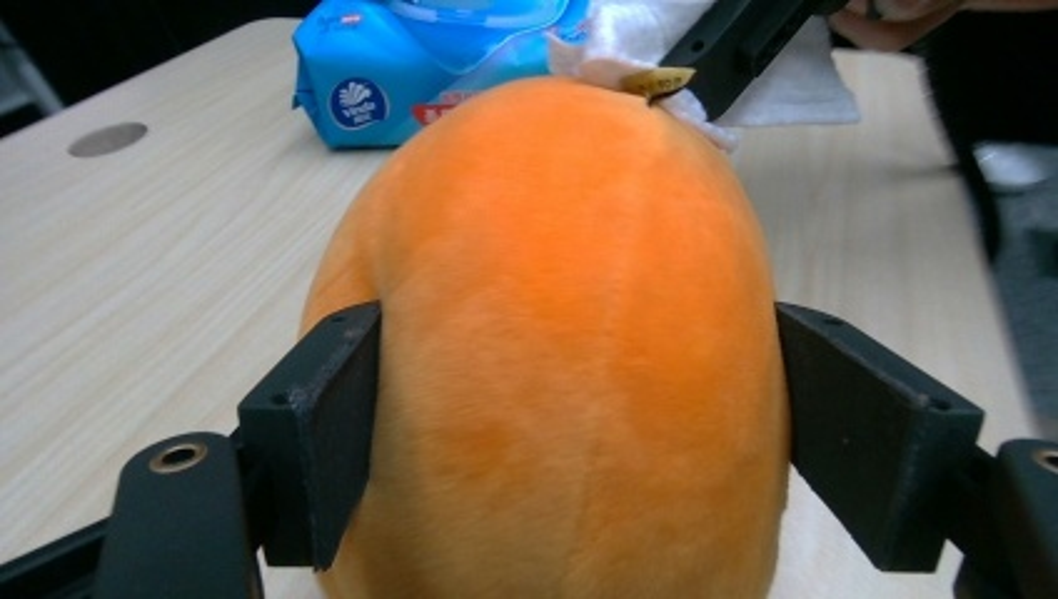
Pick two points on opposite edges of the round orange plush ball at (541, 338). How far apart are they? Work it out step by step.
True size ≈ 6.1 cm
Opposite edges: (383, 338), (777, 338)
Size in the image = 777 - 383 = 394 px
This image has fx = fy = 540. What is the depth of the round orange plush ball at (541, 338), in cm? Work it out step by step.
Depth = focal length * true size / size in the image = 540 * 6.1 / 394 = 8.4 cm
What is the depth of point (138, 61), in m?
1.51
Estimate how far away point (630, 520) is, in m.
0.07
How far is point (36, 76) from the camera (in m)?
1.56
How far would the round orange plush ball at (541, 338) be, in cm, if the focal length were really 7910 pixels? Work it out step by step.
Depth = focal length * true size / size in the image = 7910 * 6.1 / 394 = 122.5 cm
